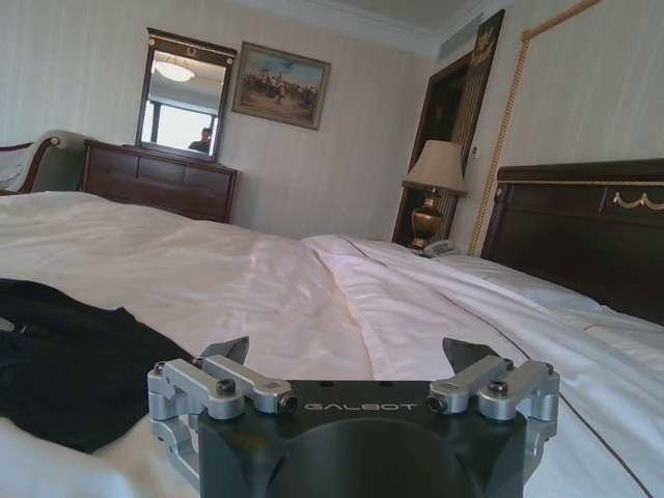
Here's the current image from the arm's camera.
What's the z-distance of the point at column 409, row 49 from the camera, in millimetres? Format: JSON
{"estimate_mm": 3672}
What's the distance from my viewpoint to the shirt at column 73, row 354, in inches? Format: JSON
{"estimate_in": 16.9}
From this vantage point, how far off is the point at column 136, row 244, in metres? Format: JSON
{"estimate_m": 1.051}
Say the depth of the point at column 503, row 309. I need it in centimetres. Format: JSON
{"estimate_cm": 72.1}
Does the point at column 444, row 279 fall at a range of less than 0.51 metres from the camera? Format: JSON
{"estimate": false}
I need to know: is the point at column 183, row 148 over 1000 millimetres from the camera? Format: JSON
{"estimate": true}
